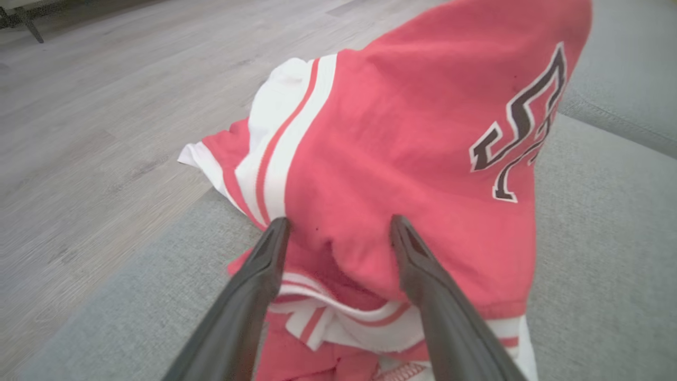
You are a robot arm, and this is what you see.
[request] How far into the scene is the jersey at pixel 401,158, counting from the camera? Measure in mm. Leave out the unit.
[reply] 117
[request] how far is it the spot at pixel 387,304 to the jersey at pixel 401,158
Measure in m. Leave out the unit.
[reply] 0.063
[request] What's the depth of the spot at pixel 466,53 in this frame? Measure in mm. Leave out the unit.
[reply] 112
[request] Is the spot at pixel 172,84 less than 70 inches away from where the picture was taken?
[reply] yes
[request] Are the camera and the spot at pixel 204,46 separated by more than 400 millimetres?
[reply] yes
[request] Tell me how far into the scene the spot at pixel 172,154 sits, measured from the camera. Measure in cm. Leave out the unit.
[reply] 69.9
